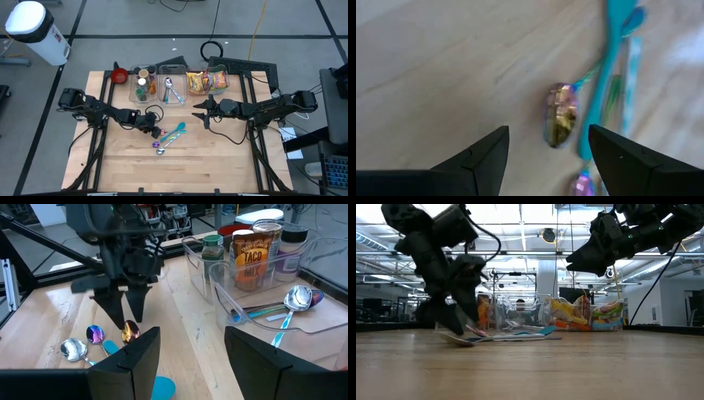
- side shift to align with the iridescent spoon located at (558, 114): Right by 0.3 in
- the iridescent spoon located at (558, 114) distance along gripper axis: 0.3 in
